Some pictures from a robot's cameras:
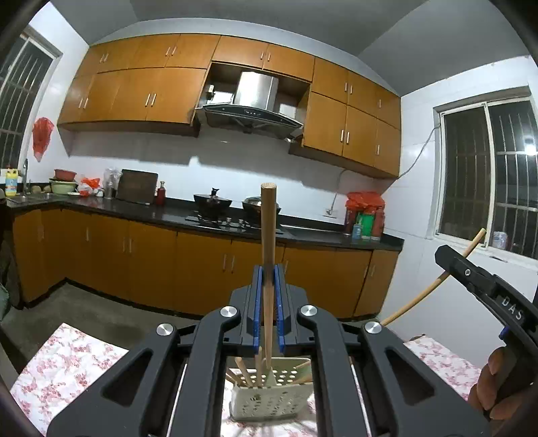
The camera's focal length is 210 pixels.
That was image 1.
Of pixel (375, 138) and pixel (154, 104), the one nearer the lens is pixel (154, 104).
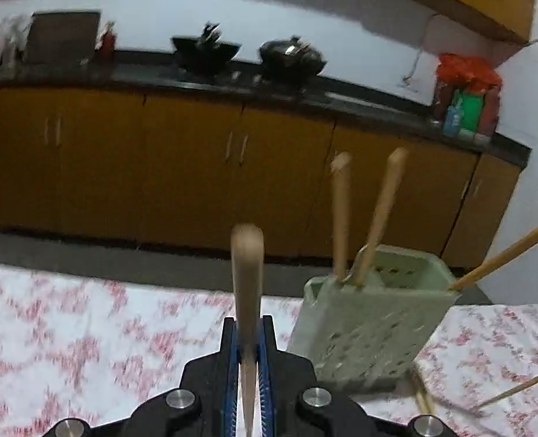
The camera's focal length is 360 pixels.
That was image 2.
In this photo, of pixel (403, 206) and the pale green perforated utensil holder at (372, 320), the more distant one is pixel (403, 206).
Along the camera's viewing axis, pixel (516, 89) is 1.68 m out.
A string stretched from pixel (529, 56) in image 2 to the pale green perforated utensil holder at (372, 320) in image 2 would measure 2.19 m.
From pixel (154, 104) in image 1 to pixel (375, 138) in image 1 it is 2.02 m.
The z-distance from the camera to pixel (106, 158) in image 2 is 1.34 m.
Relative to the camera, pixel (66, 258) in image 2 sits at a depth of 1.39 m.
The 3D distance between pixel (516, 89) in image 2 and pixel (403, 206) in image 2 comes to 1.11 m.
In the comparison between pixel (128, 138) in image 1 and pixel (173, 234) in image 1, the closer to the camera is pixel (173, 234) in image 1.
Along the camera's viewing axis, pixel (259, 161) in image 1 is 1.92 m out.
